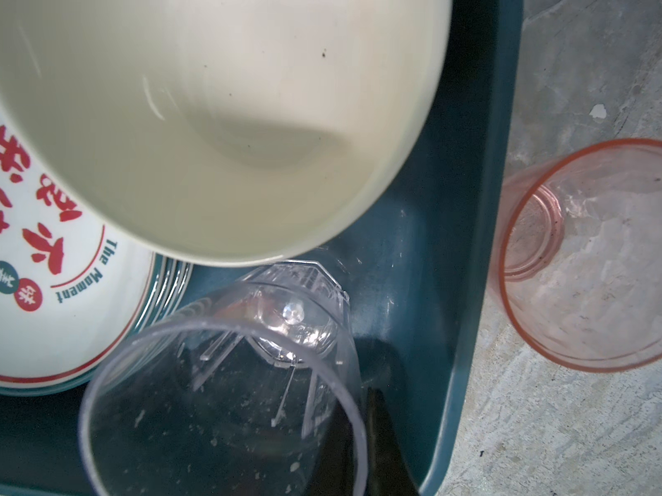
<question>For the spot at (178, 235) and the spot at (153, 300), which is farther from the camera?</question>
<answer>spot at (153, 300)</answer>
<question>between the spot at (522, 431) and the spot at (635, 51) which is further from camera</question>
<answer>spot at (522, 431)</answer>
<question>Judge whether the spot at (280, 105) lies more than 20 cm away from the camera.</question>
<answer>no</answer>
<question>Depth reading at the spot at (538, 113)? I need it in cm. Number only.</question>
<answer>14.4</answer>
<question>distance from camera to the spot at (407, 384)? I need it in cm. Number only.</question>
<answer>15.9</answer>
